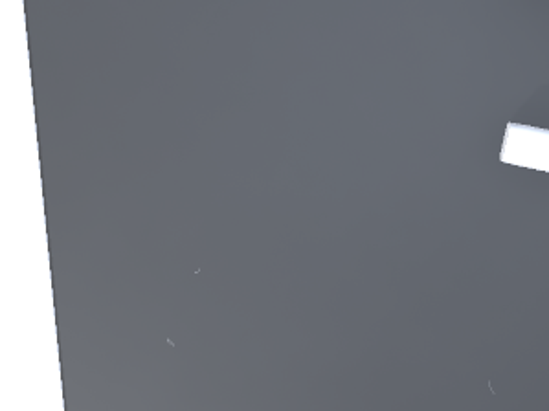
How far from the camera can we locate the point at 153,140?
0.38 meters

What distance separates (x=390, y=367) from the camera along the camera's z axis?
0.38m

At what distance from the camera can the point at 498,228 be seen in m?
0.37

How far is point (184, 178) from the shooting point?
0.38 m

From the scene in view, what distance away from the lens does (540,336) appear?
37.4cm

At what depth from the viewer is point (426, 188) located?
0.37 m

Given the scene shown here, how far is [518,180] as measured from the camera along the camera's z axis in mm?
365

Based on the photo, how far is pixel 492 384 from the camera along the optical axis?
0.38 m
